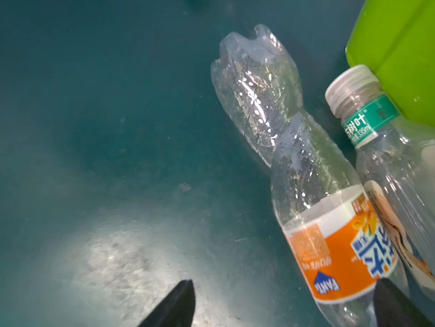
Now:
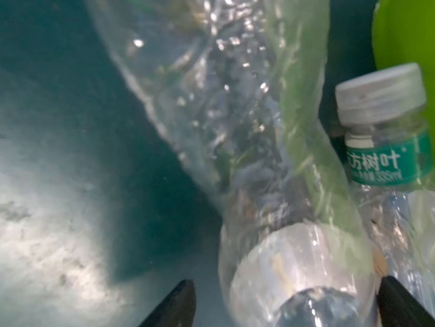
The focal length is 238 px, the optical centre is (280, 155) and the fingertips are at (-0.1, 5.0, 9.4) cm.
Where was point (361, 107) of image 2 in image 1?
[335, 99]
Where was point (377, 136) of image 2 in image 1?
[349, 110]
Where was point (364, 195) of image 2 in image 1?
[357, 150]
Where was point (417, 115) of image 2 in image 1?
[370, 89]
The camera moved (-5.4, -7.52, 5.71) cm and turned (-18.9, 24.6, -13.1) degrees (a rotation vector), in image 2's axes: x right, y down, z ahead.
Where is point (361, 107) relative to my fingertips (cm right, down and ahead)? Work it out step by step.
Same point in image 1: (335, 99)
Lens distortion: small
Without the rotation = (335, 99) rotated by (18.9, -24.6, 13.1) degrees = (254, 11)
Disparity in x = 254 - 361 = -107 px
Pixels from centre = 254 - 280 = -26 px
Depth = (focal length * move right - pixels from centre * move ahead) / disparity = (238 * (-5.4) - (-26) * 5.71) / (-107) = (-1285.2 - (-148.46)) / (-107) = -1136.74 / (-107) = 10.6 cm
Right of the camera ~ 3.6 cm
Down from the camera ~ -2.0 cm
From the fingertips = (right, down, depth) - fingertips = (3.6, -2.0, 10.6) - (-0.1, 5.0, 9.4) = (3.7, -7.0, 1.2) cm
Between the fingers? no
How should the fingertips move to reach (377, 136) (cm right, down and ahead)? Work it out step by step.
Same point in image 1: (349, 110)
Lens distortion: small
Without the rotation = (349, 110) rotated by (18.9, -24.6, 13.1) degrees = (265, 30)
Disparity in x = 265 - 377 = -112 px
Pixels from centre = 265 - 280 = -15 px
Depth = (focal length * move right - pixels from centre * move ahead) / disparity = (238 * (-5.4) - (-15) * 5.71) / (-112) = (-1285.2 - (-85.65)) / (-112) = -1199.55 / (-112) = 10.7 cm
Right of the camera = (x - centre x) * depth / focal length = (377 - 280) * 10.7 / 238 = 4.4 cm
Down from the camera = (y - centre y) * depth / focal length = (136 - 155) * 10.7 / 238 = -0.9 cm
From the fingertips = (right, down, depth) - fingertips = (4.4, -0.9, 10.7) - (-0.1, 5.0, 9.4) = (4.5, -5.9, 1.3) cm
Between the fingers? no
